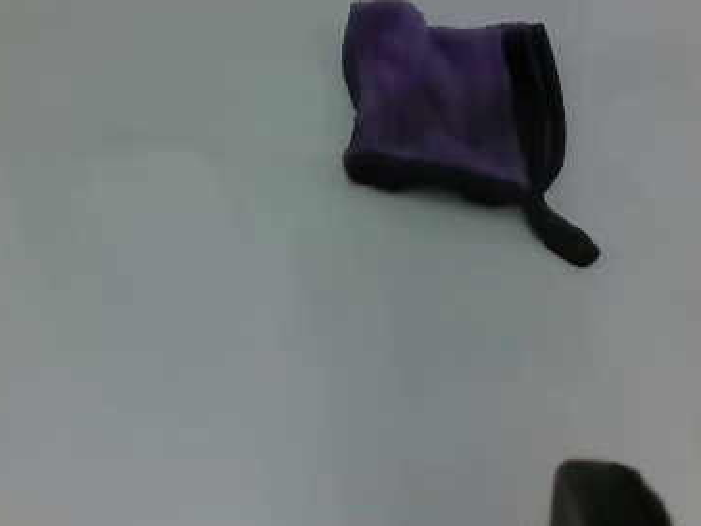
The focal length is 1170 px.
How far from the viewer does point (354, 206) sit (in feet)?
1.857

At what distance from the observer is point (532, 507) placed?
1.616 feet

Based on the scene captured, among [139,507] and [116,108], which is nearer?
[139,507]

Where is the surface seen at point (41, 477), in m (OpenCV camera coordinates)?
(-0.130, 0.091, 0.488)

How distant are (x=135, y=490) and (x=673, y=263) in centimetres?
26.5

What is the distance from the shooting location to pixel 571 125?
597 millimetres

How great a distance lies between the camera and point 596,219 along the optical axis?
568mm

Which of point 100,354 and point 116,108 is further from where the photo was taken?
point 116,108

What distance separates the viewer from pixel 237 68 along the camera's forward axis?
60.9 cm

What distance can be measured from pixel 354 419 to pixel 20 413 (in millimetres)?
145

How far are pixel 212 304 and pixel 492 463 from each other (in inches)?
5.60

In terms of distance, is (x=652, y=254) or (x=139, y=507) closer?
(x=139, y=507)

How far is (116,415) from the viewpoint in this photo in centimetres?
50.4

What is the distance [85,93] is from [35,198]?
0.227ft

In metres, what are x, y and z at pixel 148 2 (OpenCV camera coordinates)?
(-0.110, -0.143, 0.630)

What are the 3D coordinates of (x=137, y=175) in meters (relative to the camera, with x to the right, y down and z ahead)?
(-0.105, -0.043, 0.570)

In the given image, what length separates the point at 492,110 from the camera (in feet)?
1.906

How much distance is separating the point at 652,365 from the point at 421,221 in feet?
0.397

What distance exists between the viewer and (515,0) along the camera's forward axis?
64.0cm

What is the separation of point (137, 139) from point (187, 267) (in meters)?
0.082

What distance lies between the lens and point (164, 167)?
1.883ft
